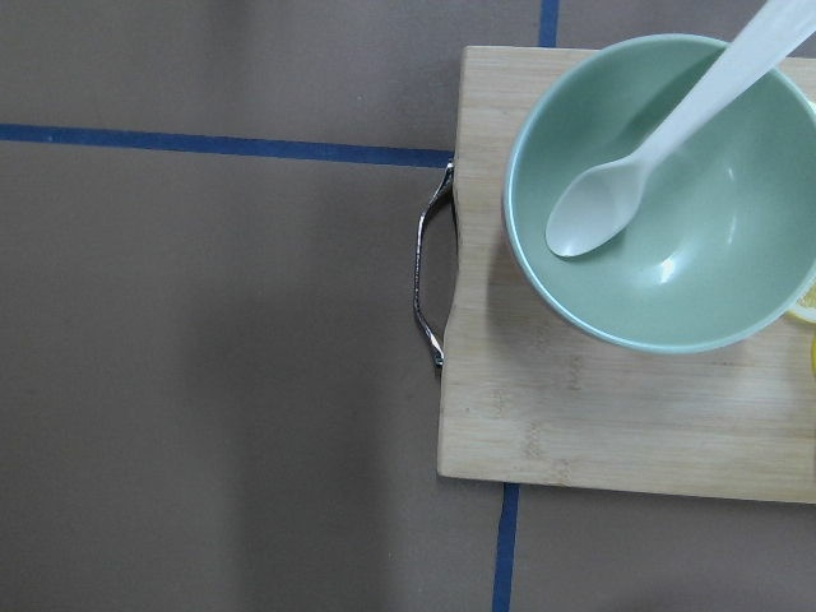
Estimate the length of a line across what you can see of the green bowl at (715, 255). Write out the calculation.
Real span: about 13.6 cm
Opposite edges: (659, 36), (659, 352)
Span in the image = 352 - 36 = 316 px
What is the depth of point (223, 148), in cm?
34.8
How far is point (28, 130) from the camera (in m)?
0.354
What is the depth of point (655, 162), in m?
0.268
